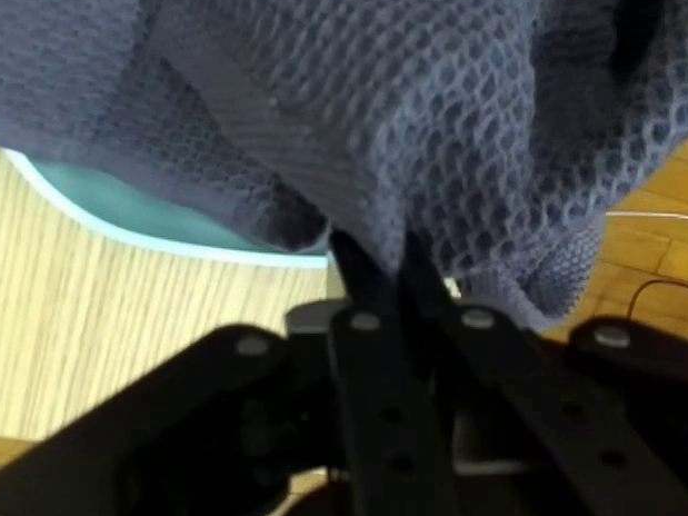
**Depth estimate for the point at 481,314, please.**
13.3cm.

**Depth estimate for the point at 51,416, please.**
27.6cm.

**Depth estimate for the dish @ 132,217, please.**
23.6cm.

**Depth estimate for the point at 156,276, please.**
27.1cm.

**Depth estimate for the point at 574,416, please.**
10.3cm.

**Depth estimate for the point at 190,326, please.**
28.2cm.

